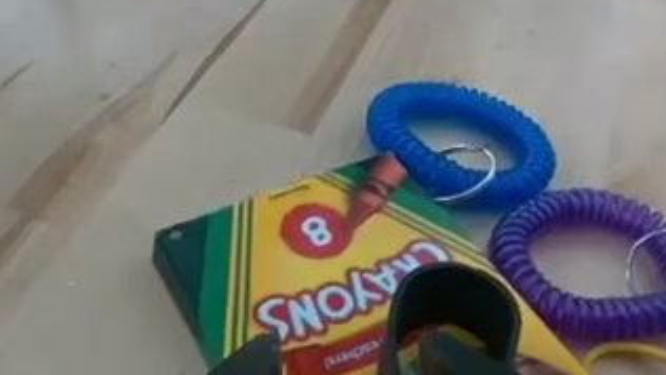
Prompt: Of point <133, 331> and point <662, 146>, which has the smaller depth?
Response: The closer one is point <133, 331>.

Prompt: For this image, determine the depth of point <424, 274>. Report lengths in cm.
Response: The camera is 13.6 centimeters from point <424, 274>.

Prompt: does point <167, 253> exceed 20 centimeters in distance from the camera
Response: no

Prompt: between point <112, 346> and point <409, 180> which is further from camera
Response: The farther one is point <409, 180>.

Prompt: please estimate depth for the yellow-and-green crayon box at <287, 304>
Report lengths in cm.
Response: About 15.2 centimeters.

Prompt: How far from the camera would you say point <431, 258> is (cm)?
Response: 16.4 centimeters or so.

